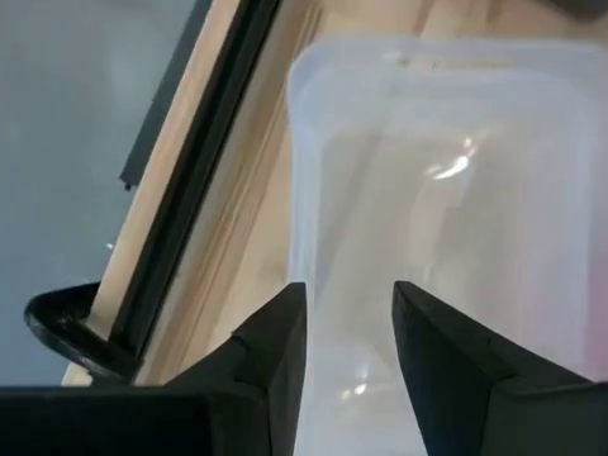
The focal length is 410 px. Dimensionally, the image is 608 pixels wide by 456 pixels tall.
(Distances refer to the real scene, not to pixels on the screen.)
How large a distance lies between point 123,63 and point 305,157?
3.644ft

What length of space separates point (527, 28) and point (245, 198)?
218mm

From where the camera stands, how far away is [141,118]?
1158 millimetres

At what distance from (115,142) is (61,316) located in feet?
3.362

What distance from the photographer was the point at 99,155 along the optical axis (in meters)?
1.163

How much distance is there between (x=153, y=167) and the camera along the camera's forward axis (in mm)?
276

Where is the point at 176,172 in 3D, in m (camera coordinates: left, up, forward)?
(0.082, 0.035, 0.267)

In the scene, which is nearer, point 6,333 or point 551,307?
point 551,307

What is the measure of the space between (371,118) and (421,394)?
21.5 centimetres

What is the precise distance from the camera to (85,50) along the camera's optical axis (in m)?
1.180

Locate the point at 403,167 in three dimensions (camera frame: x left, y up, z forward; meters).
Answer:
(-0.065, 0.039, 0.268)

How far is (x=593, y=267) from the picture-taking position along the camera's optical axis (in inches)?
10.12

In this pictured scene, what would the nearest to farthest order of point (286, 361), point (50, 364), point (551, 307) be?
point (286, 361) → point (551, 307) → point (50, 364)

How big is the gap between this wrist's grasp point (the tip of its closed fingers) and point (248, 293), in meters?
0.172

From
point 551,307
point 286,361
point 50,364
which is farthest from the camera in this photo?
point 50,364

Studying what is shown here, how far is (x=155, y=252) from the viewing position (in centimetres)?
26.4

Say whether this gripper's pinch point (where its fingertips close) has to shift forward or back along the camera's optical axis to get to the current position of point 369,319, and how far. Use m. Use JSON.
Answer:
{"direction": "forward", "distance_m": 0.157}

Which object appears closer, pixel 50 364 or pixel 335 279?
pixel 335 279

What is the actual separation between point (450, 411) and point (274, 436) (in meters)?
0.032

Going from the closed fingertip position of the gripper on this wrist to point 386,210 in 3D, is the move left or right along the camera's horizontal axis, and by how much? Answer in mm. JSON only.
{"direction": "right", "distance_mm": 41}

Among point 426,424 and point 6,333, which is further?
point 6,333

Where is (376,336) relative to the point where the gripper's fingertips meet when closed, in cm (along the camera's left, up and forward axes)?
(-3.4, -5.1, 15.7)

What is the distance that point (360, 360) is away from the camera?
0.266 meters

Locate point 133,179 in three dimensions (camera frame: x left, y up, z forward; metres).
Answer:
(0.471, 0.134, 1.148)

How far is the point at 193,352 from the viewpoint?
274 mm

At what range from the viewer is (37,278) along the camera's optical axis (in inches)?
45.81
